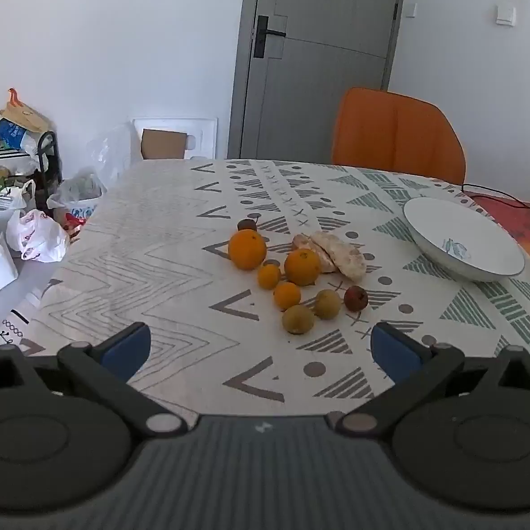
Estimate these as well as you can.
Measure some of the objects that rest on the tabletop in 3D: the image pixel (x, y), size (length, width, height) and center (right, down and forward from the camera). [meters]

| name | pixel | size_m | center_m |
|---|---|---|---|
| green round fruit | [327, 305] | [0.025, 0.016, 0.020] | [0.058, 0.040, 0.310] |

